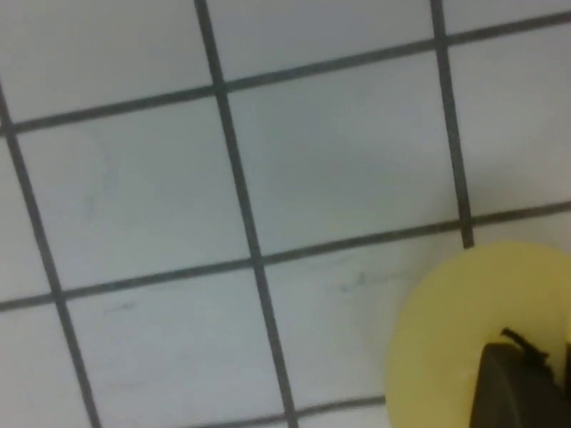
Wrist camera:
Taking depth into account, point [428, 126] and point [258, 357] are 6.8cm apart.
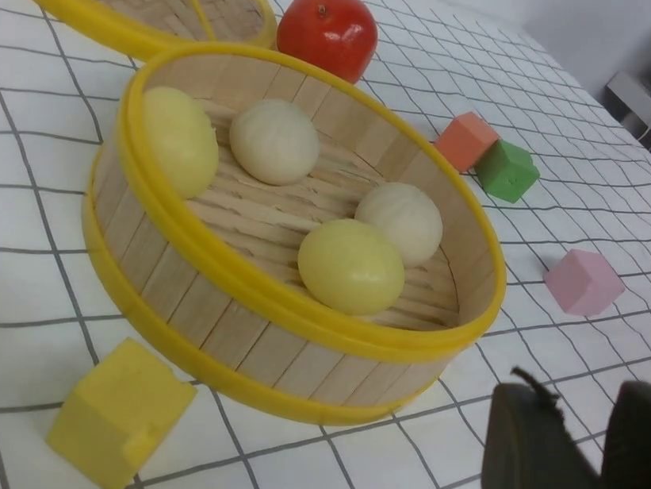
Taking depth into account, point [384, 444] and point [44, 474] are 16.3cm apart.
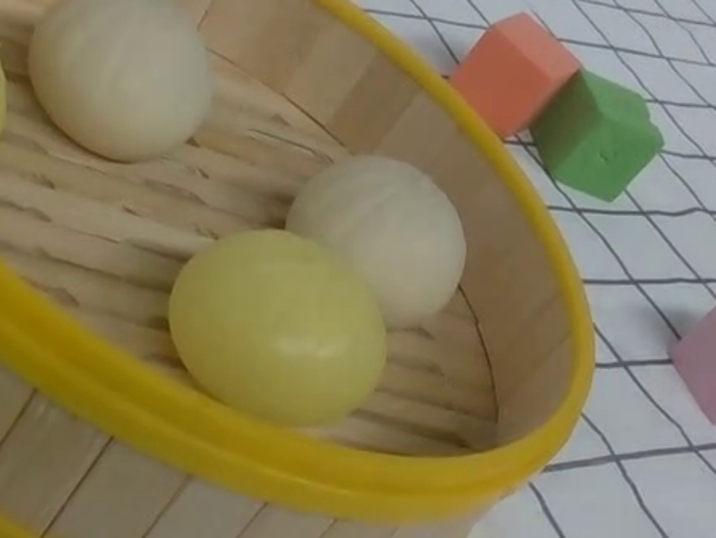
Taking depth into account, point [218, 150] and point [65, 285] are 9.9cm apart.
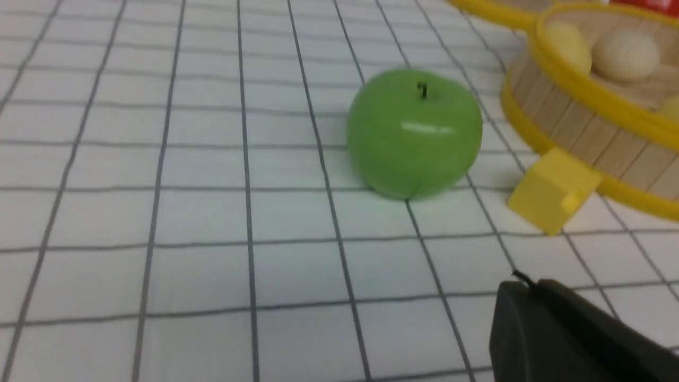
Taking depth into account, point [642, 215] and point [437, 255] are 16.2cm apart.
